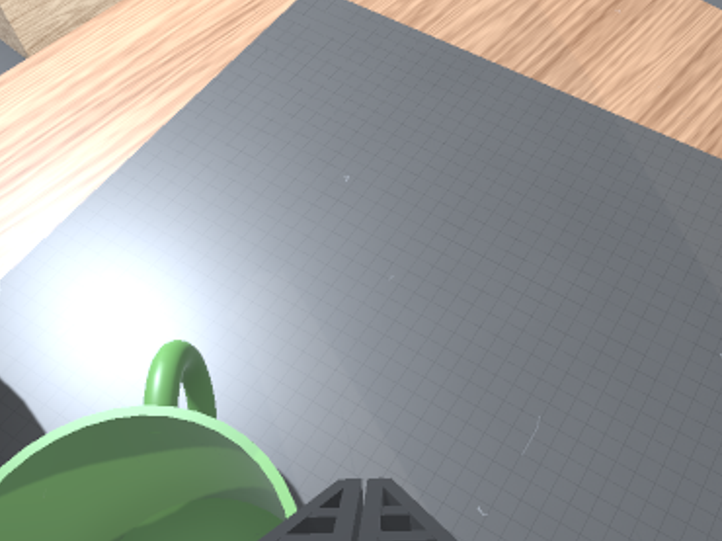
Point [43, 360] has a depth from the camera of 12.2 in.
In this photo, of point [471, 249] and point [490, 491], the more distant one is point [471, 249].
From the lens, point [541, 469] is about 10.7 in away.
